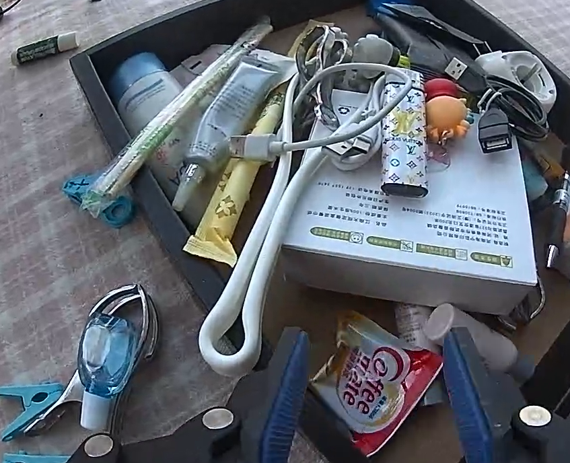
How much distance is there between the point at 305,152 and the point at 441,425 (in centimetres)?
15.9

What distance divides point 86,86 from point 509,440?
266mm

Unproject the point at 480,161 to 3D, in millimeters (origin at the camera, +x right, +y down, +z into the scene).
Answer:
(104, -39, 203)

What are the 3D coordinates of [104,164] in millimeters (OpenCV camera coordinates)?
(-123, -43, 257)

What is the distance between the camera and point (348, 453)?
0.143m

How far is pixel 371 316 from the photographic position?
213mm

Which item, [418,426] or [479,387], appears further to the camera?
[418,426]

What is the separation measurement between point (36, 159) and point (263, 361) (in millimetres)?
224

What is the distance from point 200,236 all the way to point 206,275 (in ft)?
0.073

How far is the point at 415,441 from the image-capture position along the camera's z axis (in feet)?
0.603

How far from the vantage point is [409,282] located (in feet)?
0.593

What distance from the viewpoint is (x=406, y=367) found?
188 millimetres

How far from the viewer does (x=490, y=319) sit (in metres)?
0.204

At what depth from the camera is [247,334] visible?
0.148 metres

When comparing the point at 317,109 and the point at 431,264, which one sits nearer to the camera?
the point at 431,264

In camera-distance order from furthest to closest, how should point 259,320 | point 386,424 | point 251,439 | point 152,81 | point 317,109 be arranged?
point 152,81
point 317,109
point 386,424
point 259,320
point 251,439

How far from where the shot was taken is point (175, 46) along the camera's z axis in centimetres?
27.8

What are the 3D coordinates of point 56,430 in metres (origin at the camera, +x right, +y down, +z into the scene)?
(-0.130, 0.103, 0.181)

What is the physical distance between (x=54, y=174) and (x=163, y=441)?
0.232m

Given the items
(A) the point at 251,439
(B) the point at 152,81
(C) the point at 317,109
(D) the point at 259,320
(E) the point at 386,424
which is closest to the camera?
(A) the point at 251,439

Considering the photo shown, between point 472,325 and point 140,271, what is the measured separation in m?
0.178

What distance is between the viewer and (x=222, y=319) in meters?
0.153

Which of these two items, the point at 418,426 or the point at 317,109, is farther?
the point at 317,109
